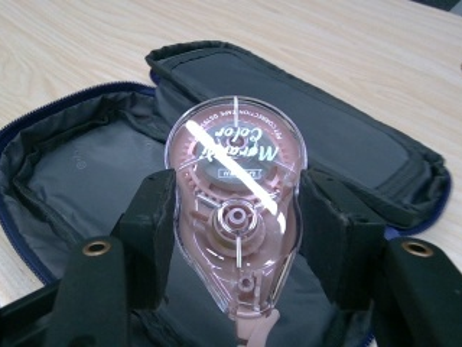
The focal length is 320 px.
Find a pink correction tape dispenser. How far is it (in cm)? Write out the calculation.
Pixel: (234, 155)
Opposite edges: (235, 97), (235, 318)
Apparent span = 318 - 97 = 221 px
Physical span ~ 6.8 cm
Distance from the camera = focal length * physical span / apparent span = 320 * 6.8 / 221 = 9.8 cm
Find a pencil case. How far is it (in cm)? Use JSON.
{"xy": [74, 155], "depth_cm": 22.6}
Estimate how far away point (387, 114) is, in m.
0.26
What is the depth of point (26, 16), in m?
0.35
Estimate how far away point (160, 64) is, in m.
0.24
